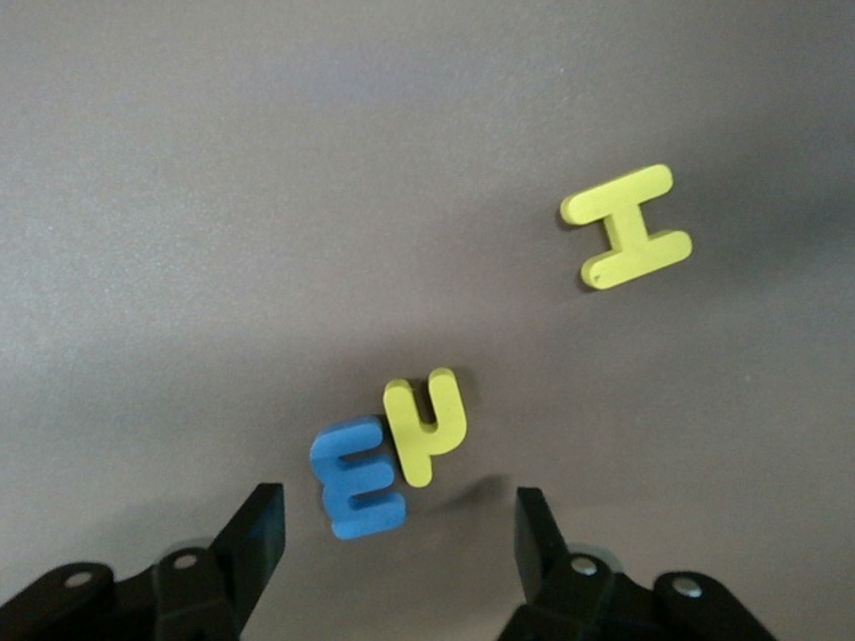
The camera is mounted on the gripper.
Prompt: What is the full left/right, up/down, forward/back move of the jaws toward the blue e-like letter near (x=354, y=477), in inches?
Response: left by 0.5 inches, up by 0.6 inches, back by 0.1 inches

